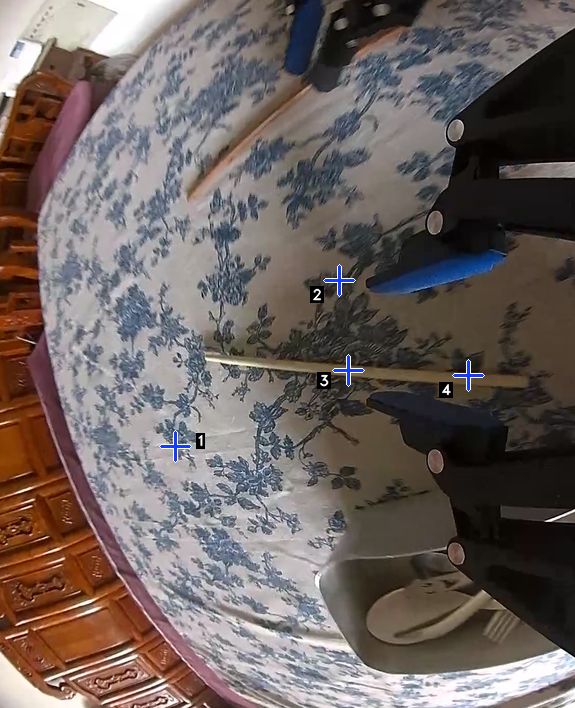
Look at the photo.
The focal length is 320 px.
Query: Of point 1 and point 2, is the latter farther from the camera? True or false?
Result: false
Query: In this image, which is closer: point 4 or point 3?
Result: point 4
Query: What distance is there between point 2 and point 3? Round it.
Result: 0.05m
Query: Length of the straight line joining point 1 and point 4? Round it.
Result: 0.23m
